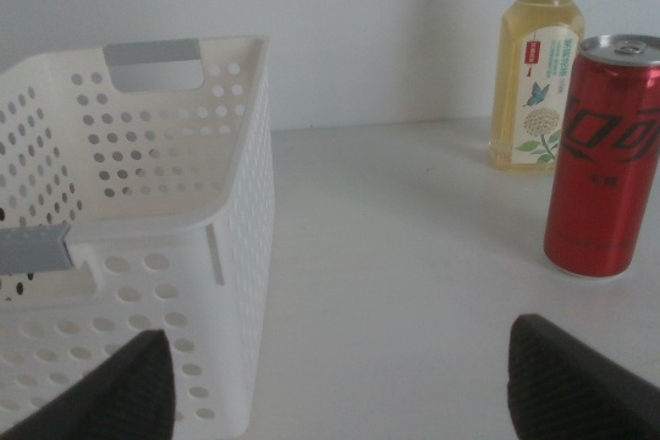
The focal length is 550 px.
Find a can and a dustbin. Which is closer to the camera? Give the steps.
Can: pixel (604, 154), depth ≈ 31.8 cm
Dustbin: pixel (121, 209), depth ≈ 48.1 cm
Comparison: 31.8 < 48.1
Answer: can
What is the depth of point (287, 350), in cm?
33.5
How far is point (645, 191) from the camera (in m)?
0.332
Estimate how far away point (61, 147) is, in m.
0.445
